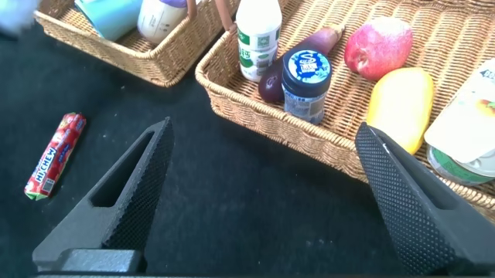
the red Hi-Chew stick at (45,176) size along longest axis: 5 in.
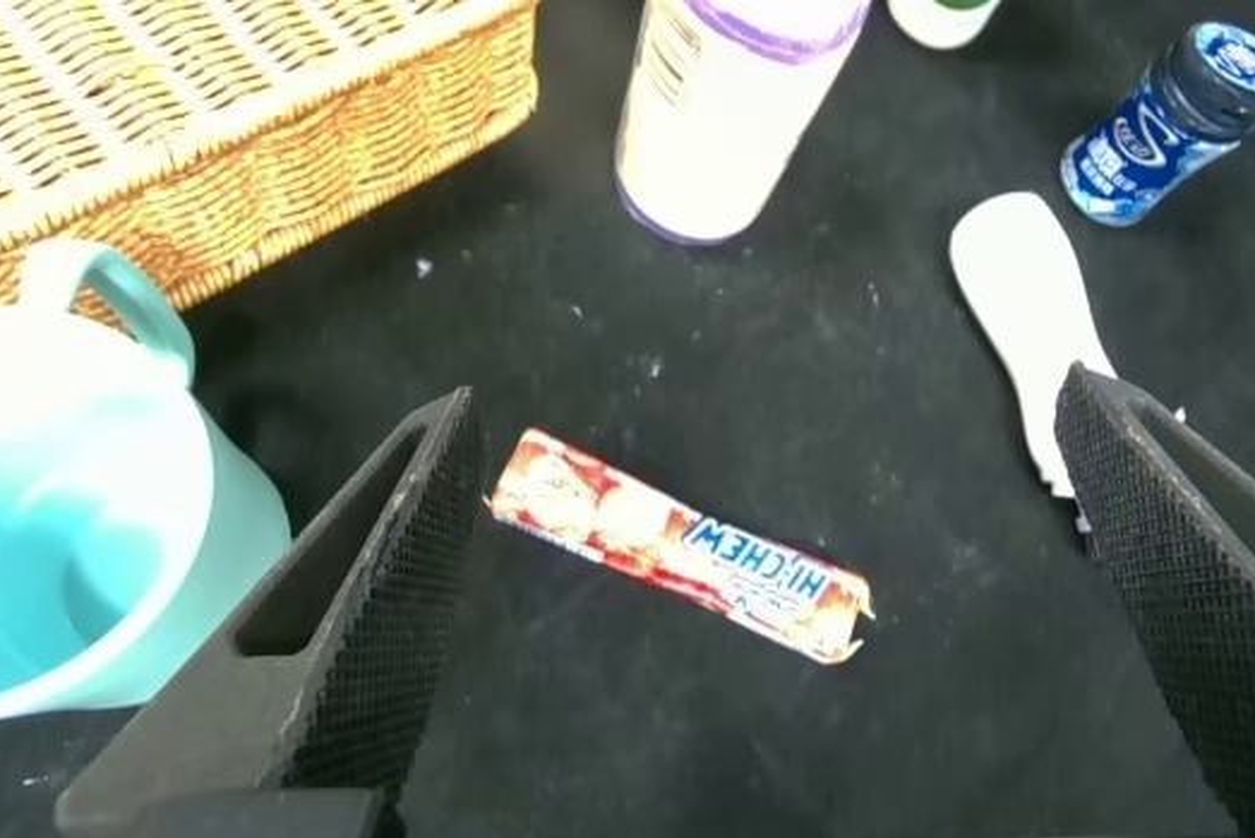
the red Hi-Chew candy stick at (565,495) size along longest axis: 5 in.
